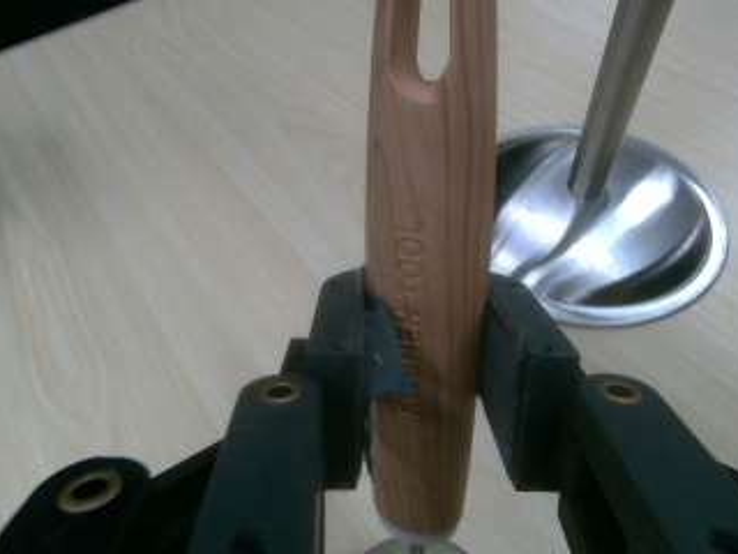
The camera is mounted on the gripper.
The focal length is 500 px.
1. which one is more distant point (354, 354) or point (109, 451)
point (109, 451)
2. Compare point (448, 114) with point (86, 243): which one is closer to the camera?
point (448, 114)
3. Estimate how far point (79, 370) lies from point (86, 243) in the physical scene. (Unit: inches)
3.4 inches
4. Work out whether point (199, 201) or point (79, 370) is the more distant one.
point (199, 201)
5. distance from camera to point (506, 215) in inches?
10.7 inches
